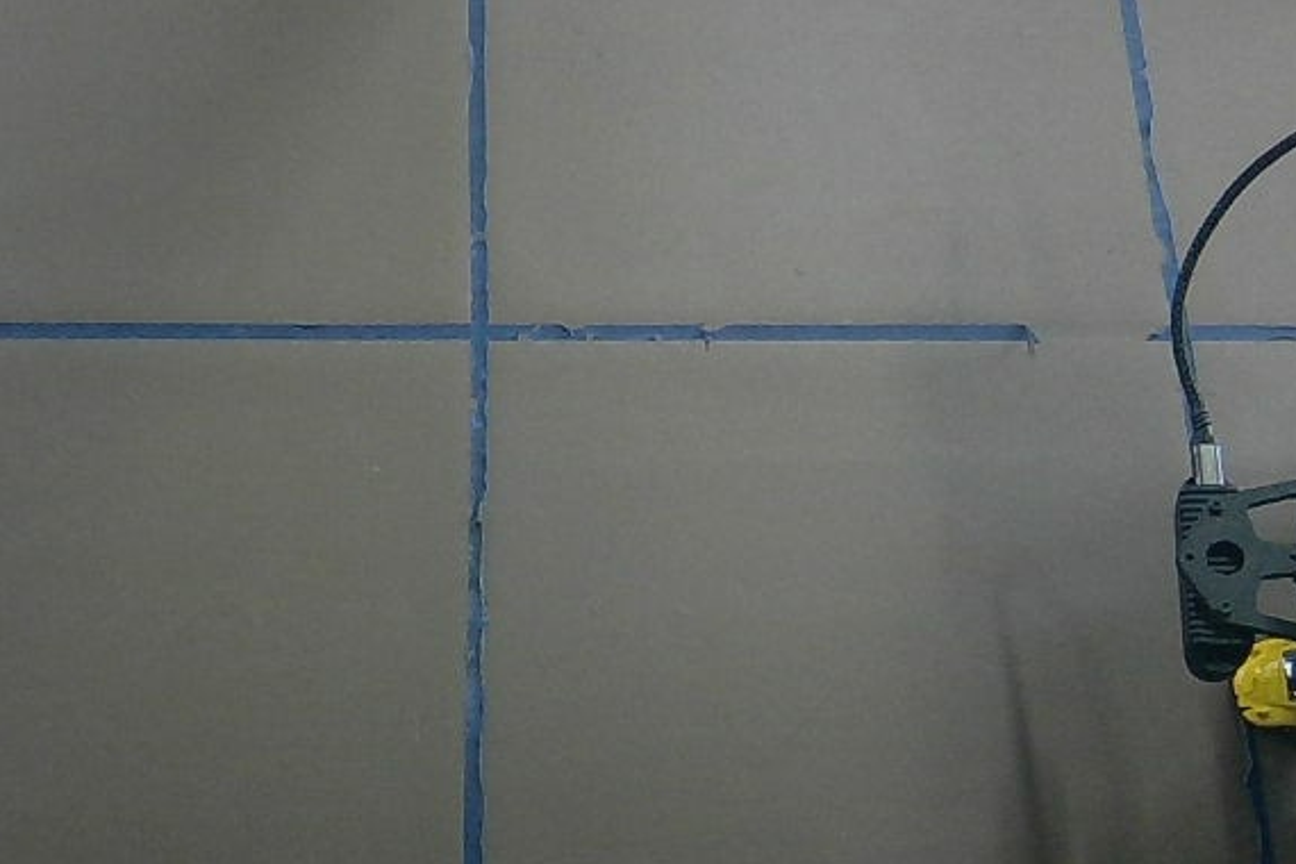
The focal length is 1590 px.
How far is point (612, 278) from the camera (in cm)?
90.6
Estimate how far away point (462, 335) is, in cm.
89.8
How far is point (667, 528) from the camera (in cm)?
85.7
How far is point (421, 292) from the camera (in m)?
0.90
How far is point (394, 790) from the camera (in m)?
0.81
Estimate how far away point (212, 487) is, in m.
0.86
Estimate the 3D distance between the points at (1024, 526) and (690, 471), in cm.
18.3
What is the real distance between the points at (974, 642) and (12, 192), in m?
0.60
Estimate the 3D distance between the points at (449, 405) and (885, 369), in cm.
24.6
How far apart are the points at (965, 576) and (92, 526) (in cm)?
47.0
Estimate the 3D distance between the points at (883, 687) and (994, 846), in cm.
9.6
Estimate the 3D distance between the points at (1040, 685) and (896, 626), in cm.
7.9
